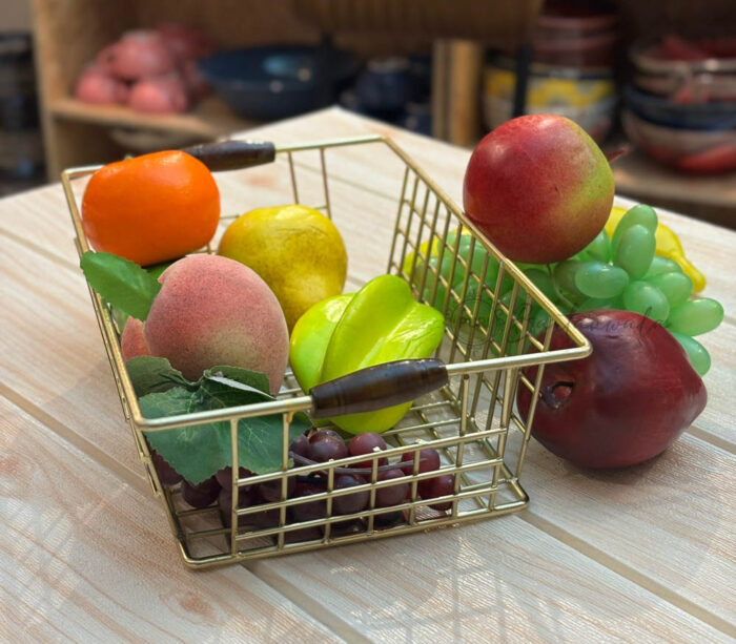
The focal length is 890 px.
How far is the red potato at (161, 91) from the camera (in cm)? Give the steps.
Edges: (127, 96), (187, 93)
Physical size ≈ 13.4 cm
Apparent size = √((187 − 127)² + (96 − 93)²) = 60 px
Distance from the camera = focal length × physical size / apparent size = 890 × 13.4 / 60 = 198.8 cm
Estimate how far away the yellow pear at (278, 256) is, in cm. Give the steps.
Edges: (250, 210), (331, 297)
Physical size ≈ 8.3 cm
Apparent size = √((331 − 250)² + (297 − 210)²) = 119 px
Distance from the camera = focal length × physical size / apparent size = 890 × 8.3 / 119 = 62.1 cm
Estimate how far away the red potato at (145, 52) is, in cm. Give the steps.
Edges: (107, 56), (174, 56)
Physical size ≈ 14.9 cm
Apparent size = 174 − 107 = 67 px
Distance from the camera = focal length × physical size / apparent size = 890 × 14.9 / 67 = 197.9 cm
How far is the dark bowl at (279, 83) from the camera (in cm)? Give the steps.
Edges: (205, 80), (360, 65)
Physical size ≈ 32.8 cm
Apparent size = √((360 − 205)² + (80 − 65)²) = 156 px
Distance from the camera = focal length × physical size / apparent size = 890 × 32.8 / 156 = 187.1 cm
